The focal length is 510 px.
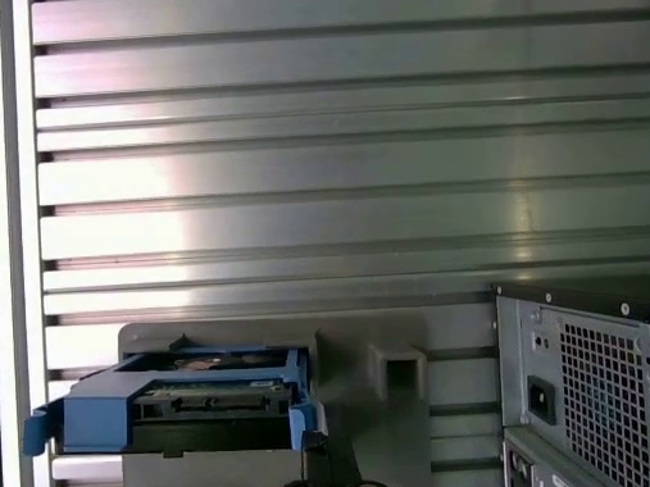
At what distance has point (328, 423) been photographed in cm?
34.9

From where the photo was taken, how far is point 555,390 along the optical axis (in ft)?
1.01

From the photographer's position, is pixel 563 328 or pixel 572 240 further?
pixel 572 240

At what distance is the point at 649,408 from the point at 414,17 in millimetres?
292

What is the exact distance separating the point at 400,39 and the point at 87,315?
30.3cm

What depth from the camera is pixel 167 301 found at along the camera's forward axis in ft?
1.18

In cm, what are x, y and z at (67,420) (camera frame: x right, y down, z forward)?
(-10.5, 7.2, 19.9)

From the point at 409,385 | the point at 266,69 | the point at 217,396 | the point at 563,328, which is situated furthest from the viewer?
the point at 266,69

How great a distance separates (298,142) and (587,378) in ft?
0.77

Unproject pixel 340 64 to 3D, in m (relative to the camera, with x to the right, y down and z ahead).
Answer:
(0.011, -0.130, 0.370)

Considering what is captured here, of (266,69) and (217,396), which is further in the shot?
(266,69)

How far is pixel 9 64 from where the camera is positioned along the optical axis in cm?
36.3

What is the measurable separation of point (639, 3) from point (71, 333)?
47.8 centimetres

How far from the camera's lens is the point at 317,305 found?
14.33 inches

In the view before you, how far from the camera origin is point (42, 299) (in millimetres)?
357

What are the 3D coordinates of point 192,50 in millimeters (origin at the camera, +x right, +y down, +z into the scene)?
(-97, -141, 366)

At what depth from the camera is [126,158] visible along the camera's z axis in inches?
14.26

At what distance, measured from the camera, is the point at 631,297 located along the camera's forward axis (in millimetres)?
211

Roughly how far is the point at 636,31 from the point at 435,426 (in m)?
0.32

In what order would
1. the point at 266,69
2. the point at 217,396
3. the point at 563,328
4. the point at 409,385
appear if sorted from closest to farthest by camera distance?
the point at 217,396 → the point at 563,328 → the point at 409,385 → the point at 266,69

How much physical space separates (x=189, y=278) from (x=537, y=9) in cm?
32.0

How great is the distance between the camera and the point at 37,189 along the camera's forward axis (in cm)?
36.0

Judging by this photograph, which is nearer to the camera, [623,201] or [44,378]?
[44,378]
